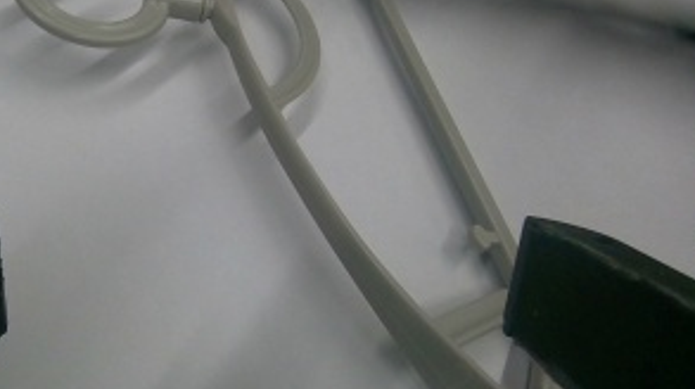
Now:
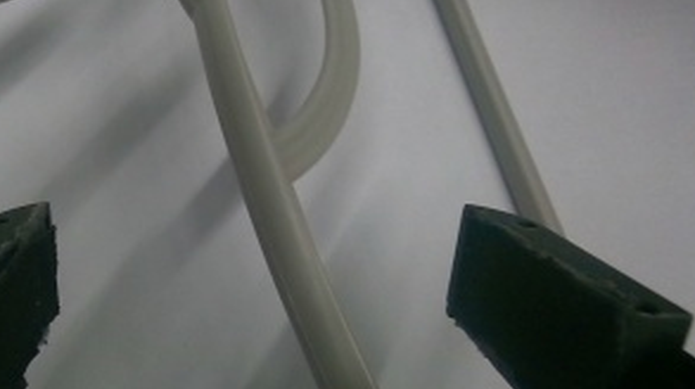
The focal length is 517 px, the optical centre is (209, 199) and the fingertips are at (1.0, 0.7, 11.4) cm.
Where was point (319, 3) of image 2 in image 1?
[296, 29]
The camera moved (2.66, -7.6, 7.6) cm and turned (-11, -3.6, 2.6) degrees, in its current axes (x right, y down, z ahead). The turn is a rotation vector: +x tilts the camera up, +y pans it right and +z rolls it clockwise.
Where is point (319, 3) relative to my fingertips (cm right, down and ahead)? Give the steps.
In image 1: (296, 29)
Lens distortion: small
Without the rotation = (296, 29) rotated by (11, 3.6, -2.6) degrees = (328, -98)
Disparity in y = -98 - 3 = -101 px
Pixels from centre = -98 - 199 = -297 px
Depth = (focal length * move down - pixels from centre * move ahead) / disparity = (517 * (-7.6) - (-297) * 7.6) / (-101) = (-3929.2 - (-2257.2)) / (-101) = -1672 / (-101) = 16.6 cm
Right of the camera = (x - centre x) * depth / focal length = (319 - 209) * 16.6 / 517 = 3.5 cm
Down from the camera = (y - centre y) * depth / focal length = (3 - 199) * 16.6 / 517 = -6.3 cm
From the fingertips = (right, down, depth) - fingertips = (3.5, -6.3, 16.6) - (1.0, 0.7, 11.4) = (2.5, -7.0, 5.2) cm
Between the fingers? no
